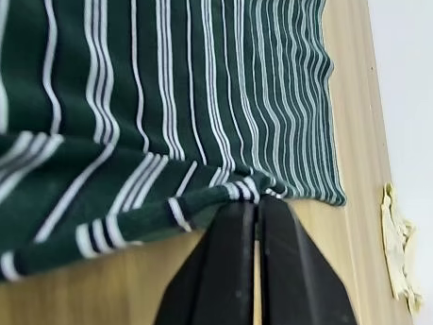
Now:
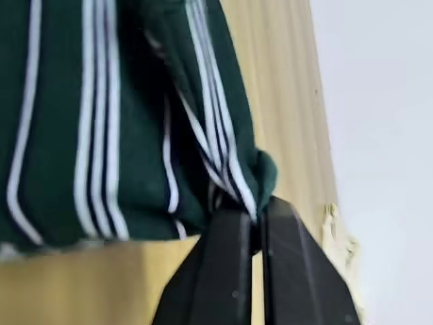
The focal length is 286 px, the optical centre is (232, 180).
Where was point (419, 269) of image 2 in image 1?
out of view
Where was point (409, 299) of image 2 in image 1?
out of view
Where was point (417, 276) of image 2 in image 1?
out of view
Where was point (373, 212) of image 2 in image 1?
out of view
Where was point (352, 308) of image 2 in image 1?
on the gripper
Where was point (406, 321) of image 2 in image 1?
out of view
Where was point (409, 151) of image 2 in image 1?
out of view
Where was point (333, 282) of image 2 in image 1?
on the gripper
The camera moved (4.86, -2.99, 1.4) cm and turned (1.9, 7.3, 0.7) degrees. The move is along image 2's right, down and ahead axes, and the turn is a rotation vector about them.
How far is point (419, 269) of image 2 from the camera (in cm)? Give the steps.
In image 1: out of view, so can't triangulate
Estimated depth ~ 59.9 cm
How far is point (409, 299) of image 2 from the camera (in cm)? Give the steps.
In image 1: out of view, so can't triangulate
Estimated depth ~ 60.3 cm
